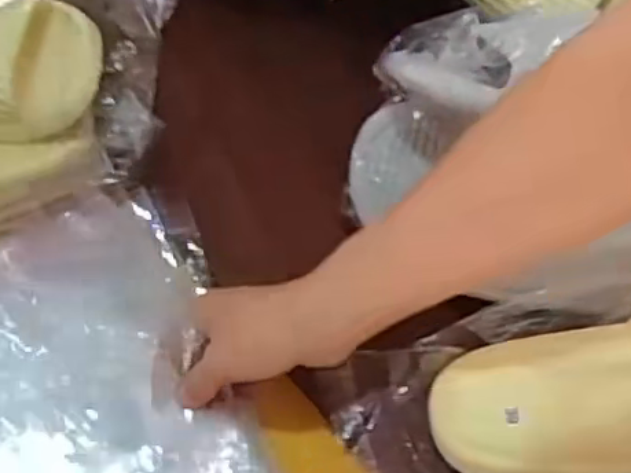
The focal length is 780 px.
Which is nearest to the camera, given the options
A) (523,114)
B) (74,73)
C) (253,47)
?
(523,114)

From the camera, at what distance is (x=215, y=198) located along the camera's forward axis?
59.7cm

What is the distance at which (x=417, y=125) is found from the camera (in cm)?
49.3

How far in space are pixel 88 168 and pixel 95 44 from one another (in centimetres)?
7.9

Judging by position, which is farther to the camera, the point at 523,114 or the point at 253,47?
the point at 253,47

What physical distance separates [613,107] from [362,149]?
25.1 cm

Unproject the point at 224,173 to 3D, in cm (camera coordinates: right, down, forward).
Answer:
(-7.0, -4.8, 59.6)

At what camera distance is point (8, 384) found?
1.583ft

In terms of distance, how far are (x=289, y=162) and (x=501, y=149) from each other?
321mm

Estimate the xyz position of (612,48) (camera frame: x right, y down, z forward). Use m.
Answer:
(0.099, -0.063, 0.278)

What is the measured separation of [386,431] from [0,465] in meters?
0.245

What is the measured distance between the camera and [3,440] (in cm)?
47.4

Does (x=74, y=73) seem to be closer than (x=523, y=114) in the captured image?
No

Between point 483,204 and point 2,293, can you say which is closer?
point 483,204

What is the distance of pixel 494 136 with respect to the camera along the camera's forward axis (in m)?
0.304

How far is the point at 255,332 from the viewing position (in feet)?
1.358

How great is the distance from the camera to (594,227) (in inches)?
12.62

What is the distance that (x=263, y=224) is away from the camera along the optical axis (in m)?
0.609

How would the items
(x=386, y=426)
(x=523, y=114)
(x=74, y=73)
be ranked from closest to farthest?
(x=523, y=114), (x=74, y=73), (x=386, y=426)

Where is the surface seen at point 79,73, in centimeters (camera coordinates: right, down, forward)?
(-14.3, -9.9, 46.4)

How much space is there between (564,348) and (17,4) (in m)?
0.374

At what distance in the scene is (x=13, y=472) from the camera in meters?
0.470
